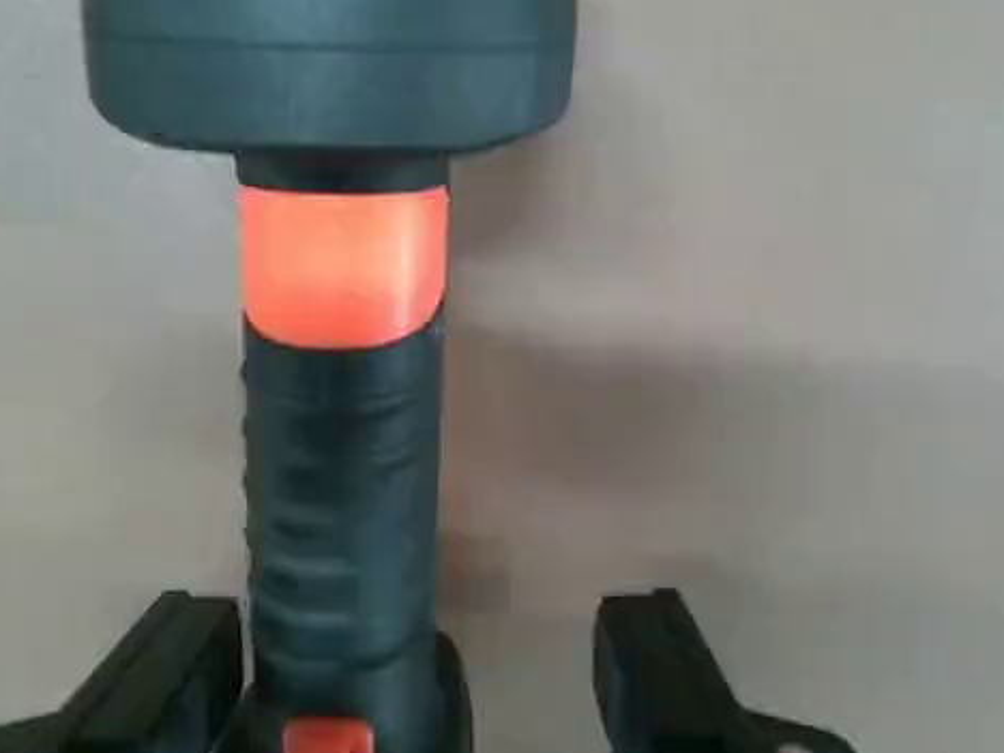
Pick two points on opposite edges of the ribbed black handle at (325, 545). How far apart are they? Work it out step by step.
Real span ≈ 3.0 cm
Opposite edges: (249, 545), (434, 545)
Apparent span = 434 - 249 = 185 px
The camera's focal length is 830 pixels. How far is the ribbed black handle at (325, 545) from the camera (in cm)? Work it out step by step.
Depth = focal length * real span / apparent span = 830 * 3.0 / 185 = 13.5 cm
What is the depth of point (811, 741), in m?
0.095
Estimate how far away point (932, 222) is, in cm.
19.1
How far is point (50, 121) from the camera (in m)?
0.189
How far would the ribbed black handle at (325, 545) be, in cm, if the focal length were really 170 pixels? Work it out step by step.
Depth = focal length * real span / apparent span = 170 * 3.0 / 185 = 2.8 cm
